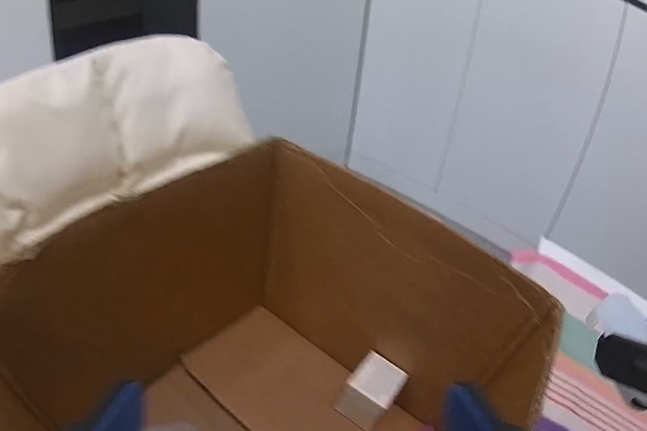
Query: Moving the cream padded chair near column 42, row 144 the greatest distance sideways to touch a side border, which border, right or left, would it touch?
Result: right
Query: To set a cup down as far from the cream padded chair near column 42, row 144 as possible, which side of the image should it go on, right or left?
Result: right
